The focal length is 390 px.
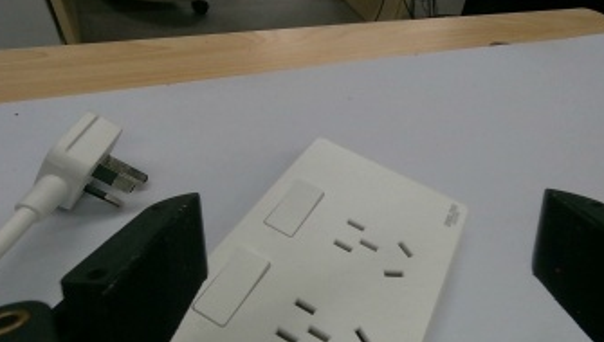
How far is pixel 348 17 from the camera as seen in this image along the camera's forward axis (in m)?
1.78

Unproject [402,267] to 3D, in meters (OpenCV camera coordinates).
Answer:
(0.041, 0.039, 0.155)

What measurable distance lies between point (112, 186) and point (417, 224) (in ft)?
0.48

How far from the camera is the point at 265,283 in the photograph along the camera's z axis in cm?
14.4

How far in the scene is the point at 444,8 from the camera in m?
1.79

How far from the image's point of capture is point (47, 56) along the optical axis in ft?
1.00

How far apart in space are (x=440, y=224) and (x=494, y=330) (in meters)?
0.05

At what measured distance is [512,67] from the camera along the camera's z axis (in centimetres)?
34.2

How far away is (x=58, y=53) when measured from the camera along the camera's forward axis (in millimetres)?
309

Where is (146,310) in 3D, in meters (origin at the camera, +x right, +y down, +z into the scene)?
(-0.029, 0.026, 0.073)

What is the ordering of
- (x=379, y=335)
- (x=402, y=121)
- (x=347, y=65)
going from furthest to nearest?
(x=347, y=65) > (x=402, y=121) > (x=379, y=335)

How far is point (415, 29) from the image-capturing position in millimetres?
417

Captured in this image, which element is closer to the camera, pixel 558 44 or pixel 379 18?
pixel 558 44

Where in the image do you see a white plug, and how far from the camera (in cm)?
(82, 161), 16.6 cm

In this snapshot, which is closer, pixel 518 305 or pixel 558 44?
pixel 518 305

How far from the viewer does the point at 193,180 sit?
0.683ft

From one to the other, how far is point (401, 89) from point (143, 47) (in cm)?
20.8

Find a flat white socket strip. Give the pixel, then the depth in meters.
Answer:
(334, 278), 0.148 meters

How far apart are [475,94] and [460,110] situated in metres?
0.03
